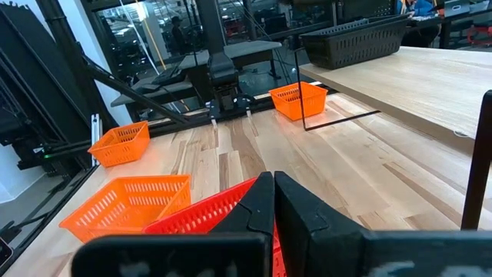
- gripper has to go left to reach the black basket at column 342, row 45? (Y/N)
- N
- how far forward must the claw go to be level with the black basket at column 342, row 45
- 0.354 m
